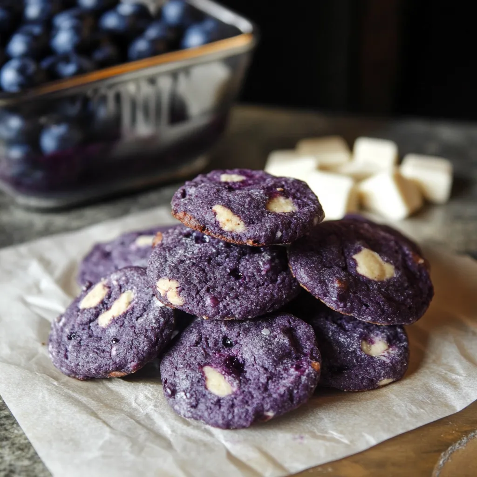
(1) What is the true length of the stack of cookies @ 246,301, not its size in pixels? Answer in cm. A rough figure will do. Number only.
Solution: 14
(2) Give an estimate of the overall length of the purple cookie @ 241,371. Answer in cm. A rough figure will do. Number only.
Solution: 6
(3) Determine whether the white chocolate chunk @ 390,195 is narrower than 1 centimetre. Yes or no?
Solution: no
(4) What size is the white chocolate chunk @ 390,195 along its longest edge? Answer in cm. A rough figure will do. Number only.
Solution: 3
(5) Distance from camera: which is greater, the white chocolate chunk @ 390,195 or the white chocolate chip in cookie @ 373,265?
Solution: white chocolate chunk
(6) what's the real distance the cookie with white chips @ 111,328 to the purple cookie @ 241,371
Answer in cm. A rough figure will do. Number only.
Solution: 5
